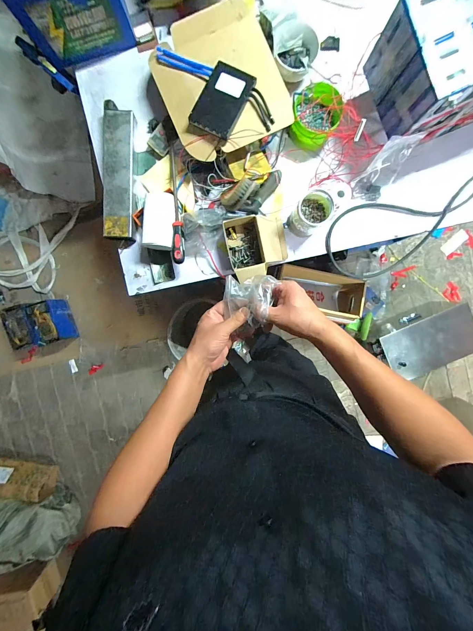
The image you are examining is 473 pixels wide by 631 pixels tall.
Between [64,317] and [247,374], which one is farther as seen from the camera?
[64,317]

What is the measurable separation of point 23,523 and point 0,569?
290mm

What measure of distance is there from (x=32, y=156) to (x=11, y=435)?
5.122 ft

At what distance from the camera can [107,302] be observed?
143.8cm

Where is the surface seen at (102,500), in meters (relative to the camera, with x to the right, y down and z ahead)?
(-0.172, 0.237, 0.316)

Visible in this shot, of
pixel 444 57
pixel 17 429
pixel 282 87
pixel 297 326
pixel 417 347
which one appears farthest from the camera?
pixel 17 429

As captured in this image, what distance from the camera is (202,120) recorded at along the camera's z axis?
573 mm

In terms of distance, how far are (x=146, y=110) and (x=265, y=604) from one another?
3.047ft

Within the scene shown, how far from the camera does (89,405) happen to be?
4.841 ft

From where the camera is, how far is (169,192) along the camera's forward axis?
0.64 metres

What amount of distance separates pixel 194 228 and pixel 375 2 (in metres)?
0.76

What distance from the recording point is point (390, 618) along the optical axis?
0.512 ft

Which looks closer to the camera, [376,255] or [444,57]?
[444,57]

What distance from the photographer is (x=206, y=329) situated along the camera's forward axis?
0.43m

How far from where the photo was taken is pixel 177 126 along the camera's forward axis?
0.60 metres

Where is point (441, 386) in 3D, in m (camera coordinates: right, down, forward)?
(1.199, 0.417, 1.464)

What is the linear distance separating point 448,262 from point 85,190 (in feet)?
6.87

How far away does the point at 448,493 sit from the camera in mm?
235

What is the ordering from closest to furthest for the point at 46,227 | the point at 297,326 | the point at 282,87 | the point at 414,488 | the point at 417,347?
the point at 414,488
the point at 297,326
the point at 282,87
the point at 417,347
the point at 46,227

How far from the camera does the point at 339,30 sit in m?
0.65

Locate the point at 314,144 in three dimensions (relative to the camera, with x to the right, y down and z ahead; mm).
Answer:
(197, -431, 629)

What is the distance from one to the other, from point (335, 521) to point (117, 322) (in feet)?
4.79
